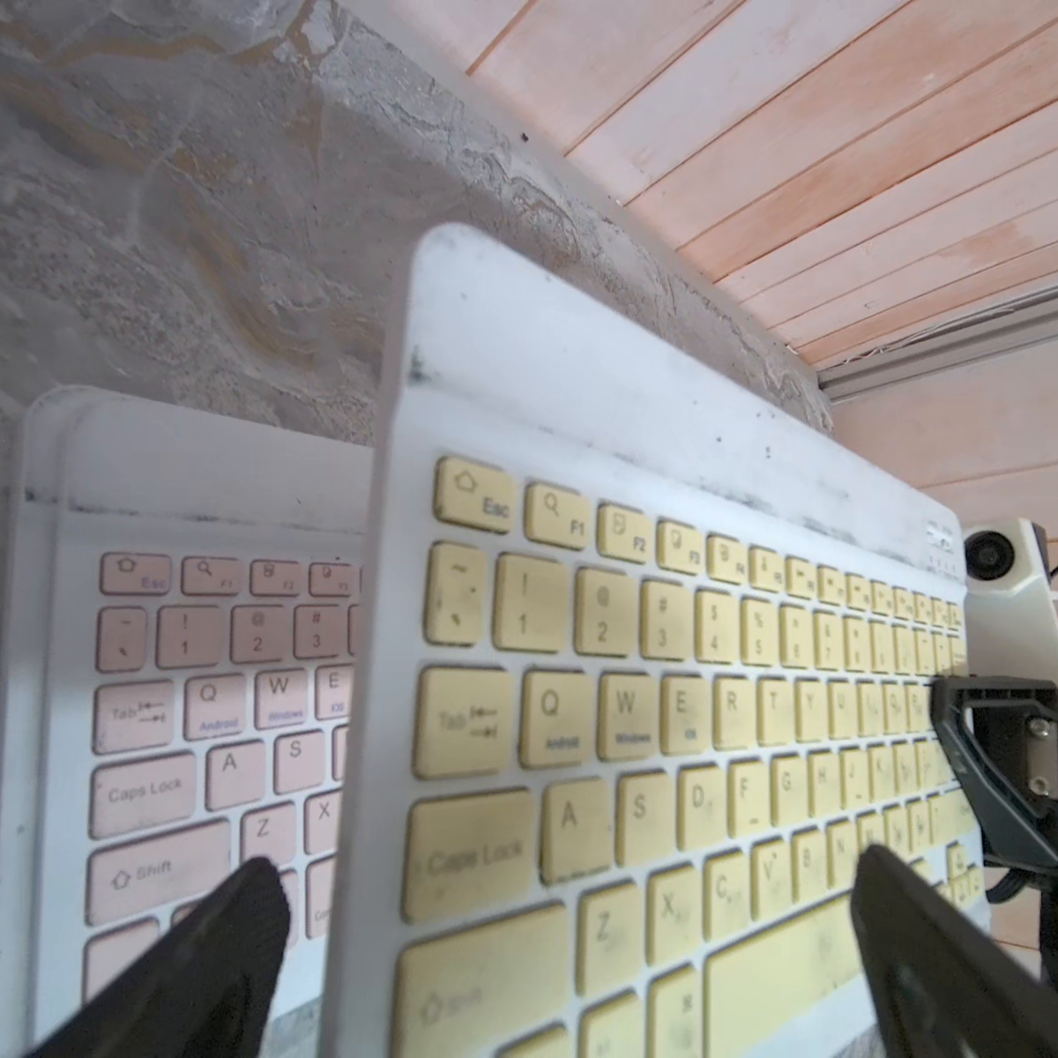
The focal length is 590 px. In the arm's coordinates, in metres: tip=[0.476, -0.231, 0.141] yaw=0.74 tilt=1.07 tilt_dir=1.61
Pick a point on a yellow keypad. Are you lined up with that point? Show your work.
Yellow keypad: at (556, 512)
Spot straight below the gripper: (568, 874)
Error right in the image ≈ -0.008 m
Error up in the image ≈ 0.053 m
Image right, in the arm's axes = (cos(yaw), sin(yaw)) = (cos(0.74), sin(0.74)) = (0.738, 0.674)
Image up, in the arm's axes = (-sin(yaw), cos(yaw)) = (-0.674, 0.738)
Move = error right × image right + error up × image up = -0.008 × (0.738, 0.674) + 0.053 × (-0.674, 0.738) = (-0.042, 0.034) m
New position = tip + move = (0.476, -0.231) + (-0.042, 0.034) = (0.434, -0.197) m
Length of the move = √((-0.042)² + 0.034²) = 0.054 m
Lined up (within 0.02 m)? 0.054 ≥ 0.02, so no
